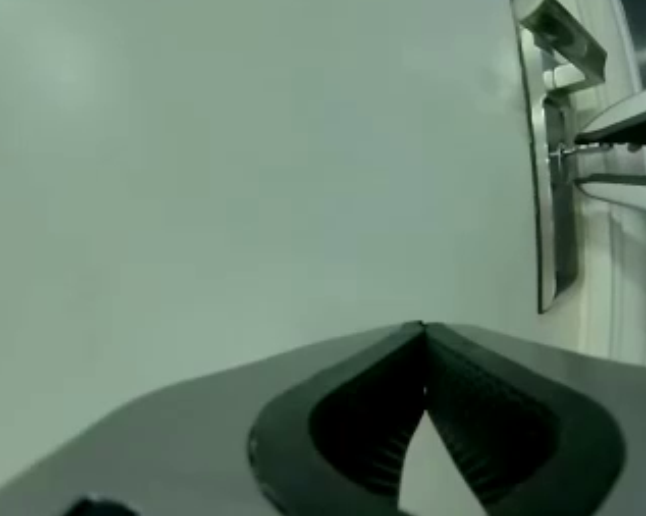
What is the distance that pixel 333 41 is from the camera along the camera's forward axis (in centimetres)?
13.6

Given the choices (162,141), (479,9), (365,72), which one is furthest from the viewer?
(479,9)

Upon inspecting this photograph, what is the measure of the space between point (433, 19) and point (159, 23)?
0.536 feet

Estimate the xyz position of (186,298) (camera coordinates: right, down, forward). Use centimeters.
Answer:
(-5.6, 1.8, 13.3)

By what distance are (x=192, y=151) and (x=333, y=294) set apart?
0.290ft

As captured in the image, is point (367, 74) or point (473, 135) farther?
point (473, 135)

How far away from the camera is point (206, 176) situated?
0.422 ft

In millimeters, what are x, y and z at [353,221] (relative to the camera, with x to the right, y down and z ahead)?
(15, -18, 153)

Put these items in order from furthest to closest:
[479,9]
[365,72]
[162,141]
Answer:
[479,9] → [365,72] → [162,141]

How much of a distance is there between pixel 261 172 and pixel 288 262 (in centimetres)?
4.1

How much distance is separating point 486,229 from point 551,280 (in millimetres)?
91

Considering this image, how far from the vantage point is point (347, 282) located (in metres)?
0.16

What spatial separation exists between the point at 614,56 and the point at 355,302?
0.39 m

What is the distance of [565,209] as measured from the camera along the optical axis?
213 mm

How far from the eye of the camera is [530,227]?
20.7 centimetres

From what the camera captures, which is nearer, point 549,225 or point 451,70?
point 451,70

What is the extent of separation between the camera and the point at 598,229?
227 millimetres

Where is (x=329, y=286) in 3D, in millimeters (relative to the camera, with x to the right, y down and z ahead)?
(3, 14, 153)

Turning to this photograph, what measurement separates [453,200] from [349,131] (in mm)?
79

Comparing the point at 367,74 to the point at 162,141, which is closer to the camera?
the point at 162,141

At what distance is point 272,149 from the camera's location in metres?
0.14

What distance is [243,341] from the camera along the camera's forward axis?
14.3 centimetres

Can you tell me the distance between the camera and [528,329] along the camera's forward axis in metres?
0.21
